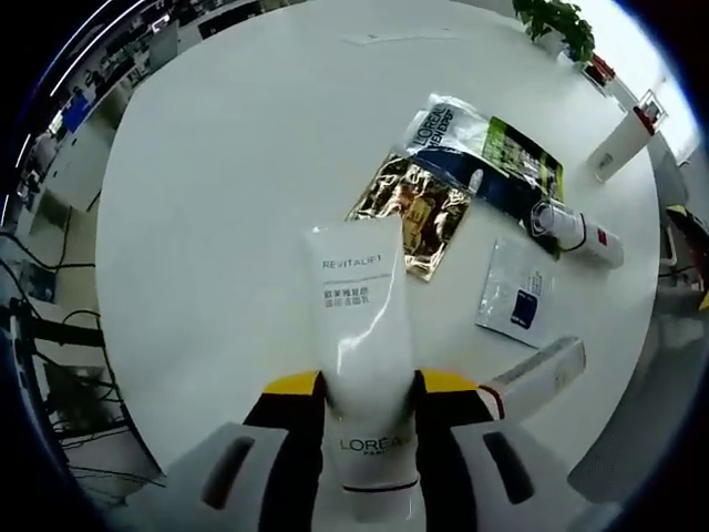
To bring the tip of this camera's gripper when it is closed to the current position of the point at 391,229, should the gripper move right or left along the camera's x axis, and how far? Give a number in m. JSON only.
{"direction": "right", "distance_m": 0.021}

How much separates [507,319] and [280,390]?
13.9 cm

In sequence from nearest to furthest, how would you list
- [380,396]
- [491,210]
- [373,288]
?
[380,396] → [373,288] → [491,210]

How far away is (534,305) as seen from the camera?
131 mm

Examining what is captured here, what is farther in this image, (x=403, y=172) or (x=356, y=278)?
(x=403, y=172)

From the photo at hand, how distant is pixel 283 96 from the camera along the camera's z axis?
187 mm

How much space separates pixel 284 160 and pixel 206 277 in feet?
0.35

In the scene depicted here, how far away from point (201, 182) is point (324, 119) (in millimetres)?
122

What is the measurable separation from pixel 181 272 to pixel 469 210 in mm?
218

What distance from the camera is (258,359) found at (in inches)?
4.95

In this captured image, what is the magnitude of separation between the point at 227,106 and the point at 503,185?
0.29m

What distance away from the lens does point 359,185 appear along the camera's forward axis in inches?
6.09

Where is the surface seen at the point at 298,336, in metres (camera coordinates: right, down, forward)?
(-0.036, 0.042, 0.130)

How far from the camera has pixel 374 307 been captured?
0.12 metres

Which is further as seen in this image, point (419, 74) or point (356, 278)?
point (419, 74)

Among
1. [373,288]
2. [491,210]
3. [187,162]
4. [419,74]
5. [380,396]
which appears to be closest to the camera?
[380,396]

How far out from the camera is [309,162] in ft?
0.53

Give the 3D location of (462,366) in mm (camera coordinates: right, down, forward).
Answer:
(63, 62, 124)

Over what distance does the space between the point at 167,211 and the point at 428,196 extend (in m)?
0.22

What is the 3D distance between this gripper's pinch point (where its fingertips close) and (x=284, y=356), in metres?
0.04

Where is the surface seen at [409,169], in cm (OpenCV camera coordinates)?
(3.5, -6.8, 15.5)

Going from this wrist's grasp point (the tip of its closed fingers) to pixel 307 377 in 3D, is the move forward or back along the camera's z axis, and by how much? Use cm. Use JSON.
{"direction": "back", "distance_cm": 2.5}

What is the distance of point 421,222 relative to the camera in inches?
5.72

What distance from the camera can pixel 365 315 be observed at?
122mm

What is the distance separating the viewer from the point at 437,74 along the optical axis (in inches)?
7.89

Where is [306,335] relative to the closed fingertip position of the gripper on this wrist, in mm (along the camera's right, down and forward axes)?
(-29, -9, 6)

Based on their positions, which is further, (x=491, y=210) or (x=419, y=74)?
(x=419, y=74)
